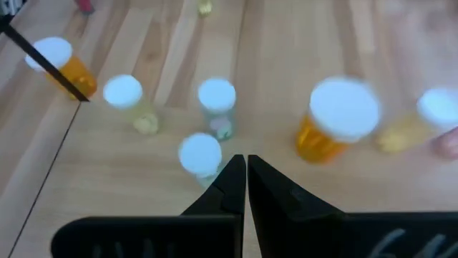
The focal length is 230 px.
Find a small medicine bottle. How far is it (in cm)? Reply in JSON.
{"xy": [123, 90], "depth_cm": 16.9}
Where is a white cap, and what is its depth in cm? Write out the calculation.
Position in the image: (344, 101)
Opposite edges: (326, 79), (361, 137)
Apparent size = √((361 − 326)² + (137 − 79)²) = 68 px
Actual size ≈ 4.4 cm
Distance from the camera = focal length × actual size / apparent size = 230 × 4.4 / 68 = 14.9 cm
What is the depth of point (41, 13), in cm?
37.9
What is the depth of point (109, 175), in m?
0.205
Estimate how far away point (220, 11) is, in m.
0.364
